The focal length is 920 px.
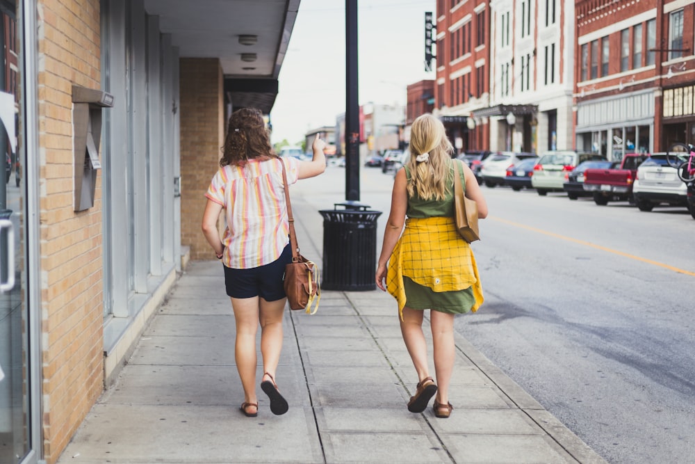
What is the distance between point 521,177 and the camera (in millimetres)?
37156

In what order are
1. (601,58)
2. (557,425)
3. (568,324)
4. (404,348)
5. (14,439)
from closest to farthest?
1. (14,439)
2. (557,425)
3. (404,348)
4. (568,324)
5. (601,58)

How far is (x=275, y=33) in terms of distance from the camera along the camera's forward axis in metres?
12.0

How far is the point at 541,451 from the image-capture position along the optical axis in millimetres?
4875

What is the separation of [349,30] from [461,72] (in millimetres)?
56153

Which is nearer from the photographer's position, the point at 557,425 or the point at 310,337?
the point at 557,425

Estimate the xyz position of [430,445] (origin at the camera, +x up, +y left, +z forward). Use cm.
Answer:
(-115, -45, 494)

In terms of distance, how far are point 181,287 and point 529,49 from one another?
4304 cm

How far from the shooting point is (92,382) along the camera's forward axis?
215 inches

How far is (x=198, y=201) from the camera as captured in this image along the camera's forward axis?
13.8 meters

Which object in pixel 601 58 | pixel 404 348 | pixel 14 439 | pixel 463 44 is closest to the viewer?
pixel 14 439

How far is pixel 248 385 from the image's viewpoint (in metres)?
5.44

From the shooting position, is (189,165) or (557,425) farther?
(189,165)

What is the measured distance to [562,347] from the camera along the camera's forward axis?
806 cm

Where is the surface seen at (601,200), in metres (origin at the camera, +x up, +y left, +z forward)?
(0.94, -7.66, 27.73)

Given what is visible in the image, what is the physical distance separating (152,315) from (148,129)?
2239mm

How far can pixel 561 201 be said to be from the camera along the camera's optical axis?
29969 millimetres

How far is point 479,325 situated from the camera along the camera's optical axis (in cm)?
916

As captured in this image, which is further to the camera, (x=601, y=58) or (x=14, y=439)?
(x=601, y=58)

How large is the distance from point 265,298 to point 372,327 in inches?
124

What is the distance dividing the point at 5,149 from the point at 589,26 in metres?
42.0

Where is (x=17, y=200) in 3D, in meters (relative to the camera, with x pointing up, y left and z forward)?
(0.14, 1.42, 3.96)

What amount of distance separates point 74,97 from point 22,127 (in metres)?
0.89
